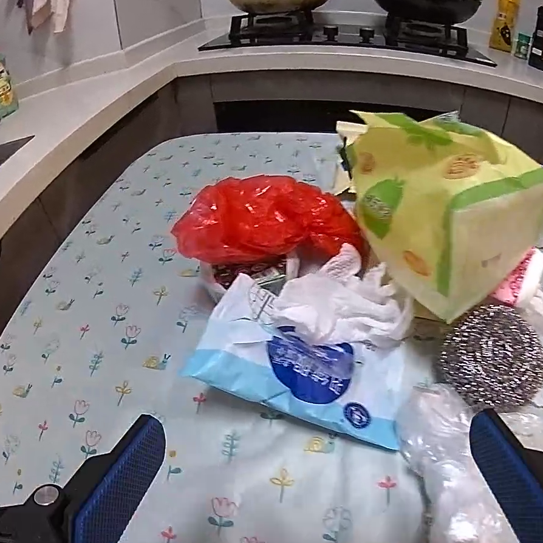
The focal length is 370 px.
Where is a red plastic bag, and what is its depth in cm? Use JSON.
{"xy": [253, 218], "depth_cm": 23.6}
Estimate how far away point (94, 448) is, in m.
0.217
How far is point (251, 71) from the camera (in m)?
0.724
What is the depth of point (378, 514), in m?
0.193
